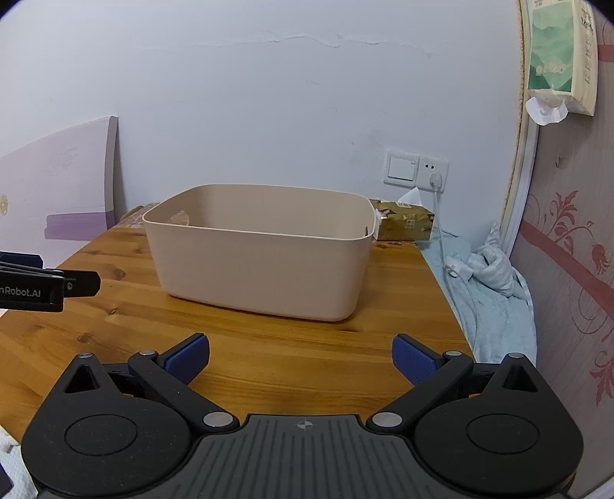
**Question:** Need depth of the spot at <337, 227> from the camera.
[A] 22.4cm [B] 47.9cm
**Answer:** B

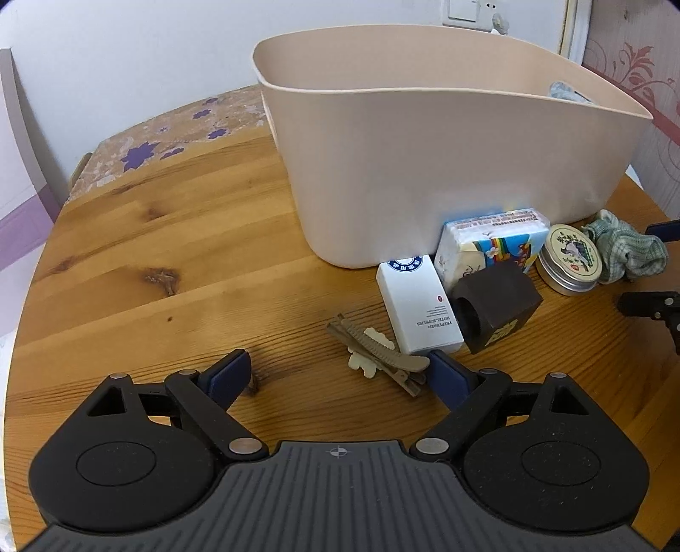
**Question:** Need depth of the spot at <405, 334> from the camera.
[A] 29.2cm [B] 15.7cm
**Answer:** B

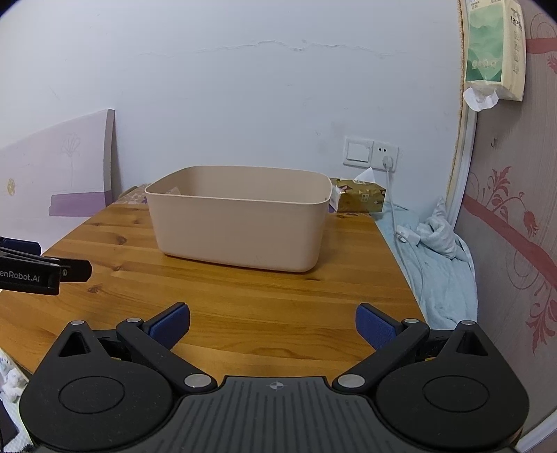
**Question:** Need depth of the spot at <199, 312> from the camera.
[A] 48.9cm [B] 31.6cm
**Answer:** B

